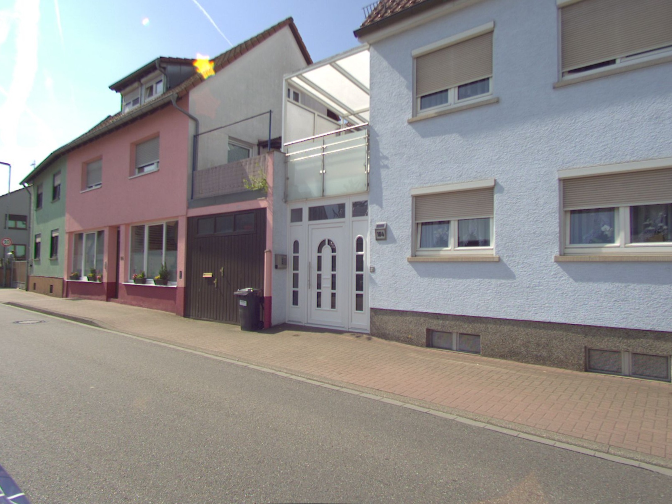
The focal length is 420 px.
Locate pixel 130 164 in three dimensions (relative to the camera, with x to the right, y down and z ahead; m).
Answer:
(-6.96, -2.90, 13.83)

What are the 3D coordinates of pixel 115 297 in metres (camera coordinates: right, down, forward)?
(-7.73, 1.57, 14.30)

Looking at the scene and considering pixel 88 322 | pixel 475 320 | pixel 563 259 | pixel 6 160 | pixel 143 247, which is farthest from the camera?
pixel 6 160

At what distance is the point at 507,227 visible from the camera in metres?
6.88

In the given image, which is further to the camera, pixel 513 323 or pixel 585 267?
pixel 513 323

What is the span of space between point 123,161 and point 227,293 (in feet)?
23.4

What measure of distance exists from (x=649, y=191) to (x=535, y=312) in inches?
85.6

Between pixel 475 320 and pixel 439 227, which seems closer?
pixel 475 320

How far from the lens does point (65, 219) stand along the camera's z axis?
57.6ft

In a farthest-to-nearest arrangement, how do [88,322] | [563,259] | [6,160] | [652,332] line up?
[6,160] → [88,322] → [563,259] → [652,332]

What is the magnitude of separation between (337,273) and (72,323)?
6811 mm

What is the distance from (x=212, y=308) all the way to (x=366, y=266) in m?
4.61

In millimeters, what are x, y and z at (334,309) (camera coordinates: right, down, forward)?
(-32, 1203, 9010)

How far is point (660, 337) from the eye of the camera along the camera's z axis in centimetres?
572

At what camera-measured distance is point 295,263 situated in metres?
9.75

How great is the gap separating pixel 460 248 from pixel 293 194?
4.15 m

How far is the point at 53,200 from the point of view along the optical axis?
19.4 metres

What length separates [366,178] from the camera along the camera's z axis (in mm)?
8566

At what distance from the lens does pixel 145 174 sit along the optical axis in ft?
42.9

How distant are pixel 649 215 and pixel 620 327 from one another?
160cm

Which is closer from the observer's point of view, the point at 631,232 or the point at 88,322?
the point at 631,232

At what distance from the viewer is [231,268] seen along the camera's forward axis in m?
10.3

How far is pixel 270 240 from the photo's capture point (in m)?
9.54
